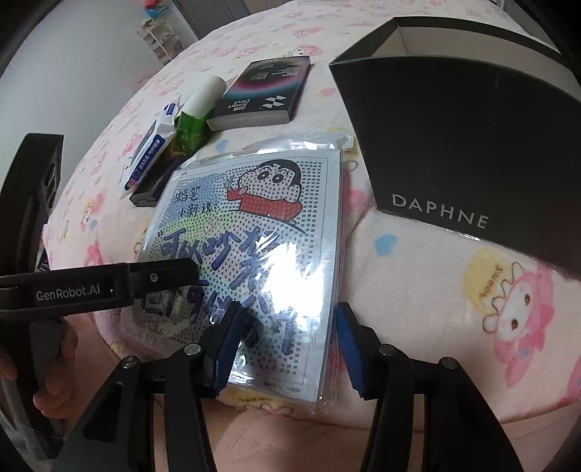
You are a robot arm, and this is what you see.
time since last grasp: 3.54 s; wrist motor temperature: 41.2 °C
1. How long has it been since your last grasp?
3.54 s
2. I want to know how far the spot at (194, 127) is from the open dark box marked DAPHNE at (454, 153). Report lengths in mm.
254 millimeters
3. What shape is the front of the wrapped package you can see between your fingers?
It is roughly rectangular, with slightly rounded corners.
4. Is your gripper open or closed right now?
It's open
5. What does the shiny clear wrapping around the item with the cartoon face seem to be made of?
Clear plastic
